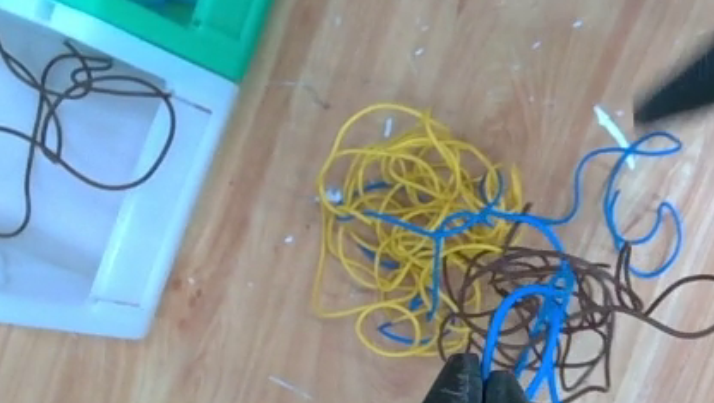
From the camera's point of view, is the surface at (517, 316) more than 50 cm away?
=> nope
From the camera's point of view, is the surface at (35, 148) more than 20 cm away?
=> yep
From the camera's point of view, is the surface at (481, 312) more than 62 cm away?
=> nope
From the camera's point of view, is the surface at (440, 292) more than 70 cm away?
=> nope
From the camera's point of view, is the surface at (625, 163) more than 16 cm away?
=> yep
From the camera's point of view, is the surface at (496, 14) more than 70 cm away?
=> nope
